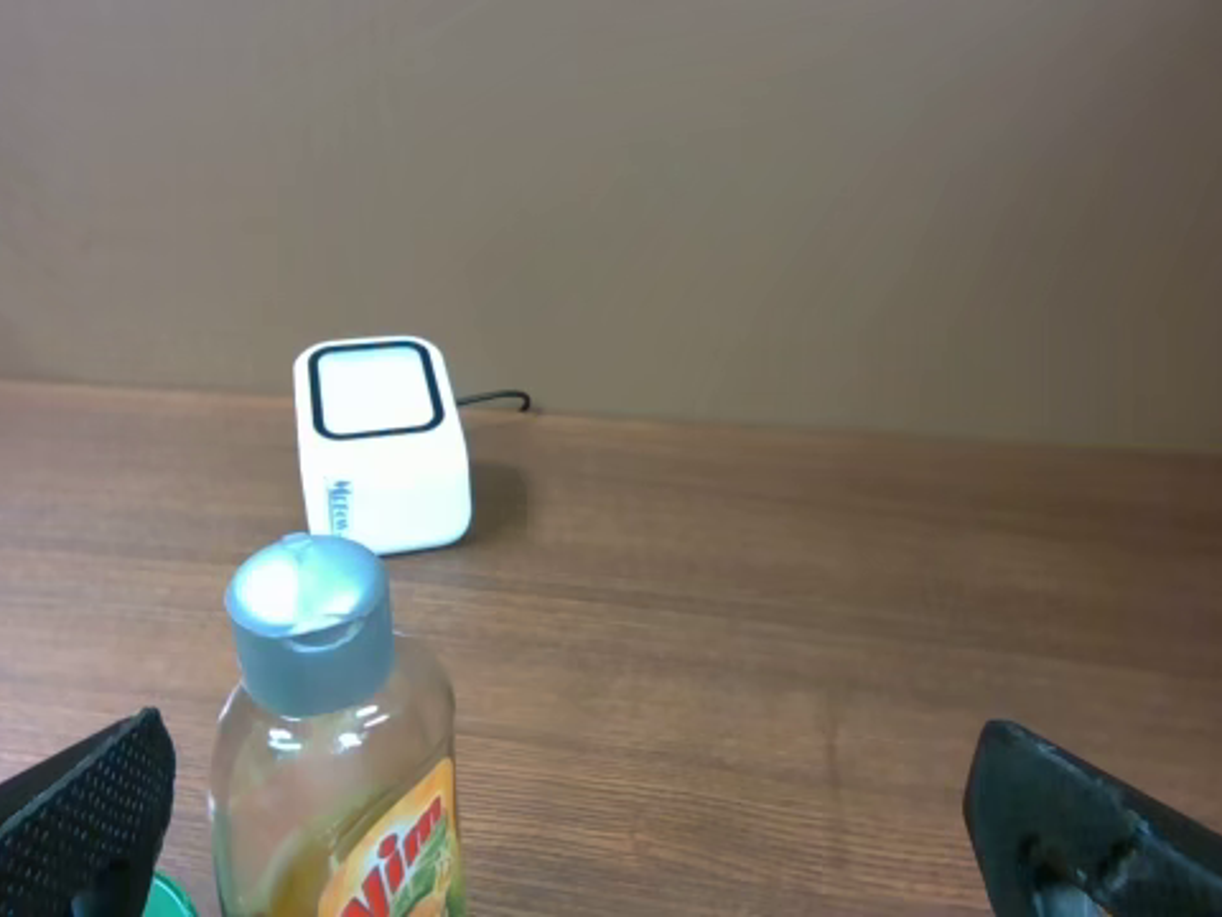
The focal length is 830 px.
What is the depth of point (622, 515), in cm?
50.4
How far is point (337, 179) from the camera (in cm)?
57.8
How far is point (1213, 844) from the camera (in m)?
0.07
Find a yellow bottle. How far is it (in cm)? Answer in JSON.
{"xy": [332, 767], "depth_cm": 16.2}
